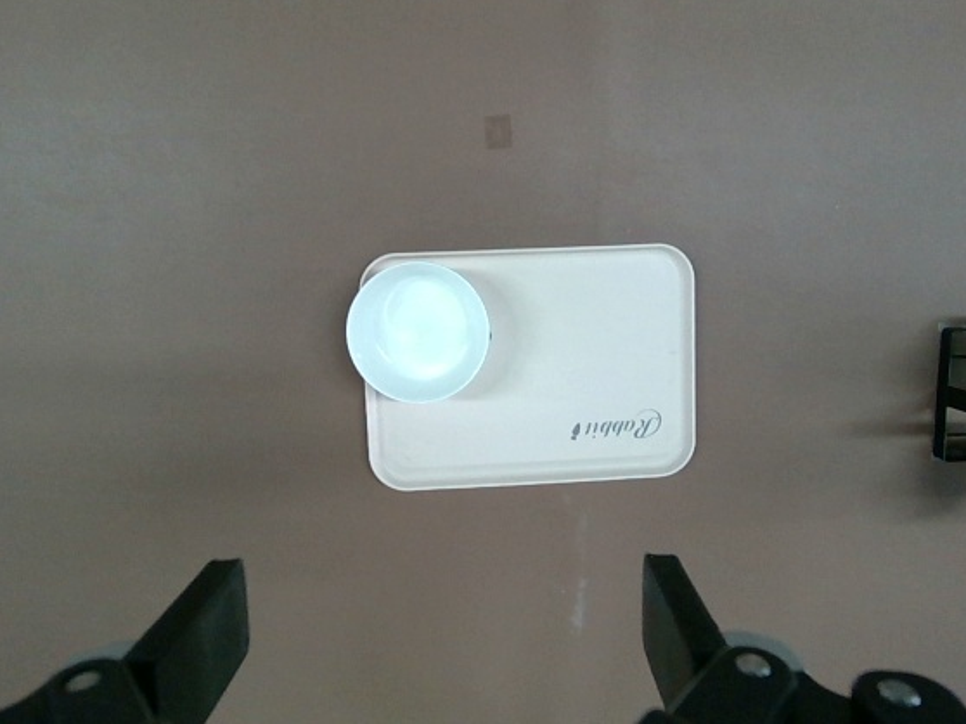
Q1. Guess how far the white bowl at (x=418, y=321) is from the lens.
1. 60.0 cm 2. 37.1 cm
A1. 1

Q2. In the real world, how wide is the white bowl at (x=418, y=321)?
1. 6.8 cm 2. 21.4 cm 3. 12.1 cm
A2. 3

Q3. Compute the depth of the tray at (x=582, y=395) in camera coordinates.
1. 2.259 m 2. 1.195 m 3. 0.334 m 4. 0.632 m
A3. 4

